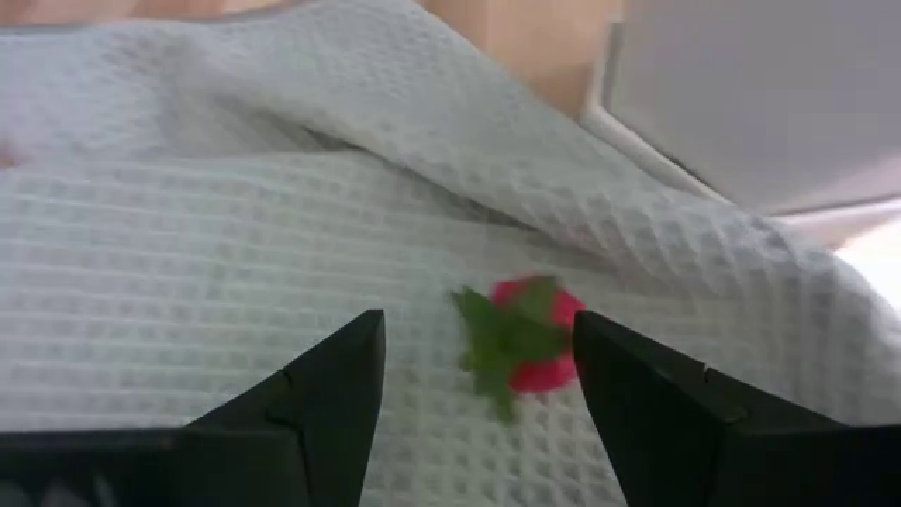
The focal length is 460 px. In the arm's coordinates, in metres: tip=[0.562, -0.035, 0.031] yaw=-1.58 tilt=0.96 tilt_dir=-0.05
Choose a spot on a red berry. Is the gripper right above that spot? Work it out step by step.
Red berry: at (532, 345)
Going straight down, the gripper lands at: (479, 366)
Gap right in the image ≈ 0.014 m
Gap up in the image ≈ 0.003 m
Image right, in the arm's axes = (cos(yaw), sin(yaw)) = (cos(-1.58), sin(-1.58)) = (-0.009, -1.000)
Image up, in the arm's axes = (-sin(yaw), cos(yaw)) = (1.000, -0.009)
Move = gap right · image right + gap up · image up = 0.014 · (-0.009, -1.000) + 0.003 · (1.000, -0.009) = (0.003, -0.014) m
Target = tip + move = (0.562, -0.035) + (0.003, -0.014) = (0.565, -0.049) m
Distance to move = √(0.003² + (-0.014)²) = 0.014 m
Lined up (within 0.02 m)? 0.014 < 0.02, so yes
